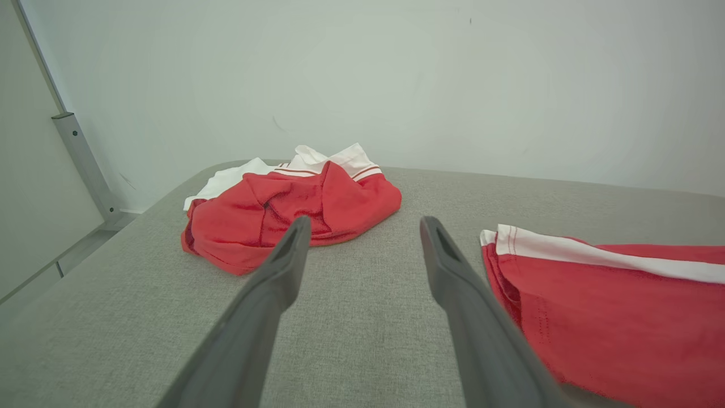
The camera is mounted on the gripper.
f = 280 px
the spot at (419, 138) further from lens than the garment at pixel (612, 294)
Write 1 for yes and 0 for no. 1
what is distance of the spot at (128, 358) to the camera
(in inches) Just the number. 7.3
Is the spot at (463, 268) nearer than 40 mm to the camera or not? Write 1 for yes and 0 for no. 0
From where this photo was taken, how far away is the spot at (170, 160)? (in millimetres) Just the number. 674
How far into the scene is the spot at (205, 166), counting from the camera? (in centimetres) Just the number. 67.5
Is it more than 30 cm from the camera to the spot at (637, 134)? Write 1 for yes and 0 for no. 1
